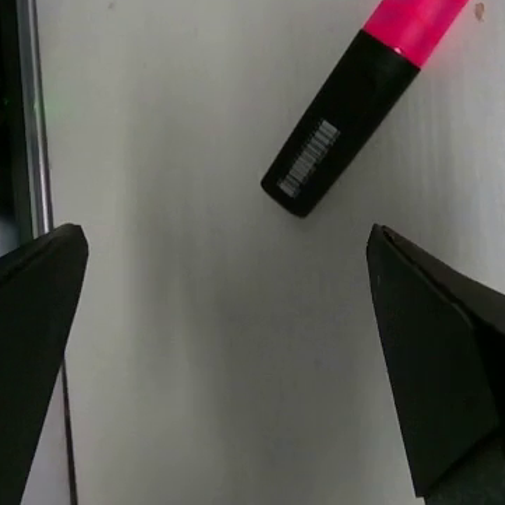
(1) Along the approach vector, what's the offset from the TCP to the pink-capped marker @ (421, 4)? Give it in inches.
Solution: Estimated 3.5 in.
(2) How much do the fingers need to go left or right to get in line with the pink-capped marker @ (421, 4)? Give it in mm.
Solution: From here, 67 mm right.
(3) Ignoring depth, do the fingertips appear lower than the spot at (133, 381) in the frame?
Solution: No.
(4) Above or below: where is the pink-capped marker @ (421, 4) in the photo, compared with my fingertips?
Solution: The pink-capped marker @ (421, 4) appears above the fingertips in the photo.
